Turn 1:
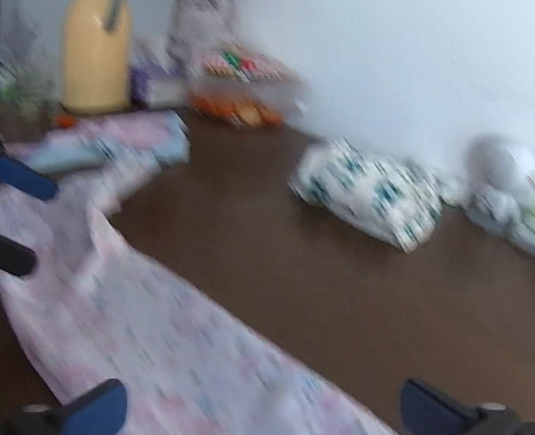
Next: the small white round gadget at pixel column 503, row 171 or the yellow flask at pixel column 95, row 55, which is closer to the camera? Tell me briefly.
Should be the small white round gadget.
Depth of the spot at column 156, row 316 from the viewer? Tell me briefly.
Roughly 28.4 centimetres from the viewpoint.
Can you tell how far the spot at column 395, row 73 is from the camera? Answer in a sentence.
I'd say 68.6 centimetres.
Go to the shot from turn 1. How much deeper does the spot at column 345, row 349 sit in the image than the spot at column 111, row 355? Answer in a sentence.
I'd say 4.5 centimetres.
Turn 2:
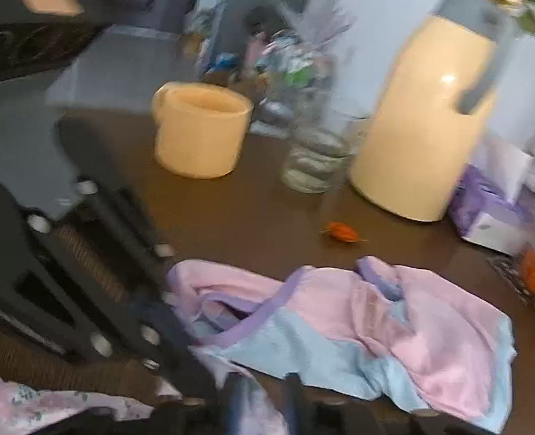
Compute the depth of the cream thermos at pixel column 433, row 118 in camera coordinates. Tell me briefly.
Depth: 46.6 centimetres.
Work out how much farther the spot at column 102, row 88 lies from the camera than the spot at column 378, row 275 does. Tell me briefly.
223.2 centimetres.
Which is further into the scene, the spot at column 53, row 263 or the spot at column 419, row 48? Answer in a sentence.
The farther one is the spot at column 419, row 48.
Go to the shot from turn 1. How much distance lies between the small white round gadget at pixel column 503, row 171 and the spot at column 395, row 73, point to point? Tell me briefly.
Somewhere around 26.1 centimetres.
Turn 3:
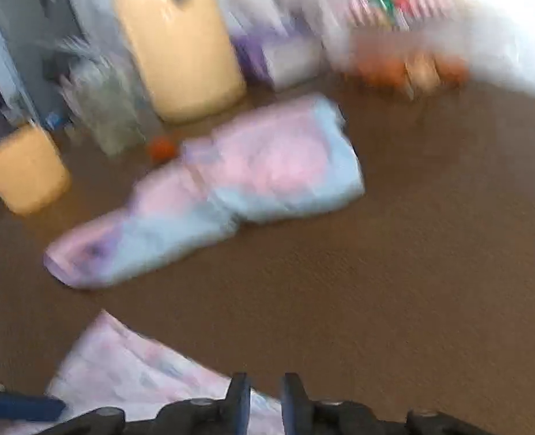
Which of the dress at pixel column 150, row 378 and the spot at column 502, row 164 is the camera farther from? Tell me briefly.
The spot at column 502, row 164, by depth.
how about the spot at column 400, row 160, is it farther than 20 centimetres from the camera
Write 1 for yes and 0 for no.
1
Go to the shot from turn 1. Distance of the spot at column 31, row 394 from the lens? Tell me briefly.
Maybe 21.5 centimetres.
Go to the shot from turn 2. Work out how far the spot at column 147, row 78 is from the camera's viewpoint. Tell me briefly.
Maybe 294.0 centimetres.
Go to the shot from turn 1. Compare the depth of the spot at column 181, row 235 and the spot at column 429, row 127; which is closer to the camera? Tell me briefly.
Looks like the spot at column 181, row 235.
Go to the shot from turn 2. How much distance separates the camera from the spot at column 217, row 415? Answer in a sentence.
The depth is 9.0 centimetres.
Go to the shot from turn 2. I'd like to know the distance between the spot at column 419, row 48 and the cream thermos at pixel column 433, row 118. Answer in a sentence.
The distance is about 8.9 centimetres.
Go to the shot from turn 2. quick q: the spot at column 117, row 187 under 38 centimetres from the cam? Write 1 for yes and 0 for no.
1
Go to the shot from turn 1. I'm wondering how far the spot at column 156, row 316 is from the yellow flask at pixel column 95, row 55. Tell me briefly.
Estimated: 63.9 centimetres.
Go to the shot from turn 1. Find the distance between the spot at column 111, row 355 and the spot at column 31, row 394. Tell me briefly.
Around 5.9 centimetres, point to point.
